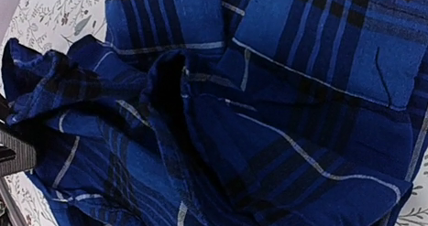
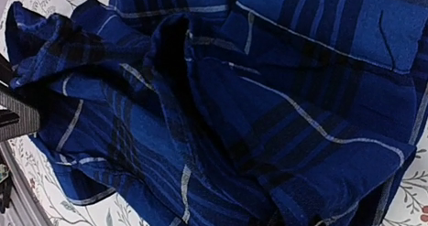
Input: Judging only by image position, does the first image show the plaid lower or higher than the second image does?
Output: lower
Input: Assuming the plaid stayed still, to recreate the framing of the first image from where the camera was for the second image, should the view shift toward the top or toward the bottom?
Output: toward the top
